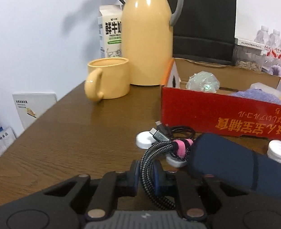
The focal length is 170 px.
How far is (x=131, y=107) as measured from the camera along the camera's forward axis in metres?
0.333

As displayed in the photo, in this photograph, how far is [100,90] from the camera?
35.5 centimetres

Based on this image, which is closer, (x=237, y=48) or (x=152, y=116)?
(x=152, y=116)

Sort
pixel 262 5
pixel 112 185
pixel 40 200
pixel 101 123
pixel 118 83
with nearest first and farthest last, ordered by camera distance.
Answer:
1. pixel 40 200
2. pixel 112 185
3. pixel 101 123
4. pixel 118 83
5. pixel 262 5

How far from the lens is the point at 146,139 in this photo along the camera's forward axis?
229 mm

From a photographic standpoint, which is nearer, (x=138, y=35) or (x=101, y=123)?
(x=101, y=123)

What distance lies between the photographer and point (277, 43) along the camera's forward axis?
46.7cm

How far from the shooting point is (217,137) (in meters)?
0.173

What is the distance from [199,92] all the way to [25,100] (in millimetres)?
1073

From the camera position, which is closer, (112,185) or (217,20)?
(112,185)

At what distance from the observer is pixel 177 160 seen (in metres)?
0.184

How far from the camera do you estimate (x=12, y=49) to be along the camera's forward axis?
29.67 inches

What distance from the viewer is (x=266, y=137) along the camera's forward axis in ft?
0.734

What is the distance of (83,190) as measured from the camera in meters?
0.079

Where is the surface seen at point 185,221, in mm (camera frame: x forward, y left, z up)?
(52, -16, -39)

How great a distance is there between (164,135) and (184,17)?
0.436 meters

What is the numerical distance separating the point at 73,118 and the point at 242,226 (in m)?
0.309

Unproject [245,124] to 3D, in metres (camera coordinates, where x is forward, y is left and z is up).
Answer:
(0.222, -0.159, -0.014)

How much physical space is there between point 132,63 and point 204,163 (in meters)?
0.328

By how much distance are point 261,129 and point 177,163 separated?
0.158 m

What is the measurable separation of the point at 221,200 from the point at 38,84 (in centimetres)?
102.1

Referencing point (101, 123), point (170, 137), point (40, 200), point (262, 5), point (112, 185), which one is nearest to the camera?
point (40, 200)

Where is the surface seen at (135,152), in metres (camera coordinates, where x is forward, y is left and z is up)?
(0.221, 0.006, -0.050)
